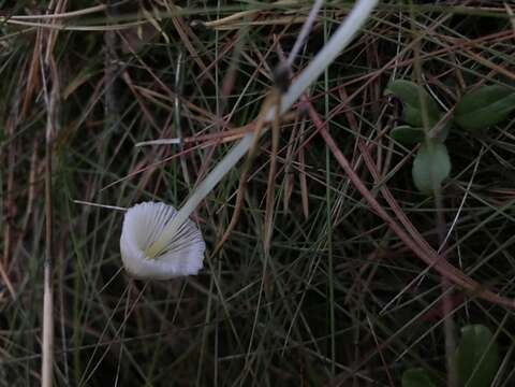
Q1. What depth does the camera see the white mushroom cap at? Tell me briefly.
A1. 18.9 cm or so.

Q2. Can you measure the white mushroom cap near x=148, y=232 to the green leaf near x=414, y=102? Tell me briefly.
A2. Best guess: 5.5 cm.

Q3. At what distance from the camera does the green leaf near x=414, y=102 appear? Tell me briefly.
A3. Roughly 19.0 cm from the viewpoint.

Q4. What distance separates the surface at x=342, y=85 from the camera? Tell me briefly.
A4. About 20.3 cm from the camera.

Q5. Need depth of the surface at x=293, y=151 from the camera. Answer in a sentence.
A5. Its depth is about 20.2 cm.

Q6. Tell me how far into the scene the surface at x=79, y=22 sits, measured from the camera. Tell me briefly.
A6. Maybe 21.2 cm.

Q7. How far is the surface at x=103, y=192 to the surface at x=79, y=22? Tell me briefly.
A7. Close to 3.6 cm.

